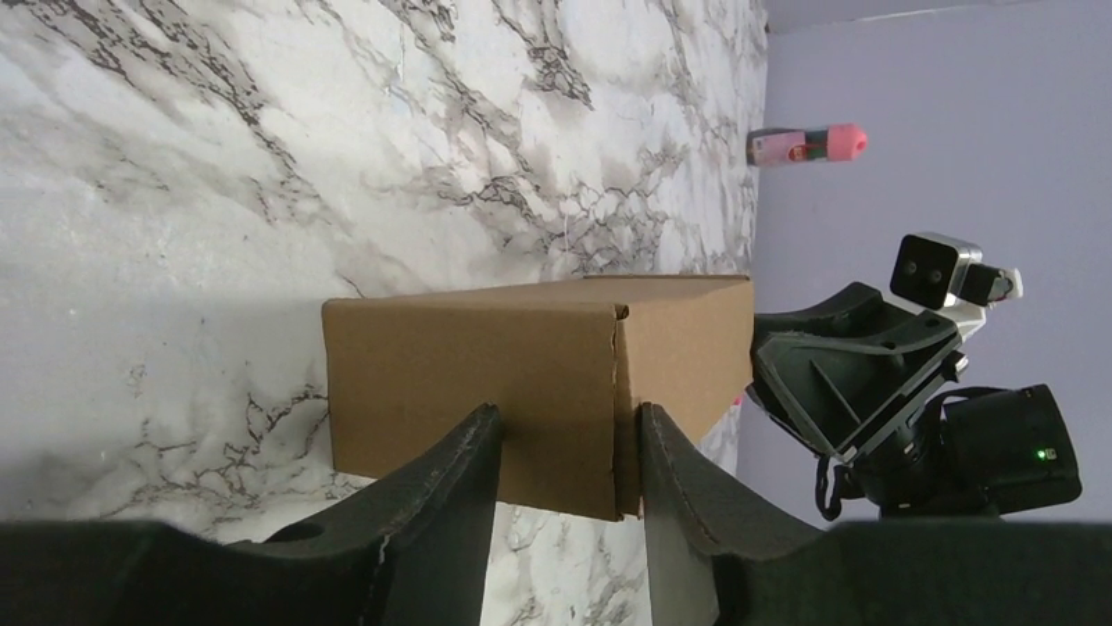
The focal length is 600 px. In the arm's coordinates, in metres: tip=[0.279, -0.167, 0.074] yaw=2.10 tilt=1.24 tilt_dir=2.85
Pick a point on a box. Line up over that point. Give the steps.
Box: at (569, 350)
Spot straight below the gripper: (564, 416)
Error right in the image ≈ -0.002 m
Error up in the image ≈ 0.018 m
Image right, in the arm's axes = (cos(yaw), sin(yaw)) = (cos(2.10), sin(2.10)) = (-0.505, 0.863)
Image up, in the arm's axes = (-sin(yaw), cos(yaw)) = (-0.863, -0.505)
Move = error right × image right + error up × image up = -0.002 × (-0.505, 0.863) + 0.018 × (-0.863, -0.505) = (-0.015, -0.011) m
New position = tip + move = (0.279, -0.167) + (-0.015, -0.011) = (0.264, -0.178) m
Distance to move = √((-0.015)² + (-0.011)²) = 0.019 m
Lined up already (within 0.02 m)? 0.019 < 0.02, so yes
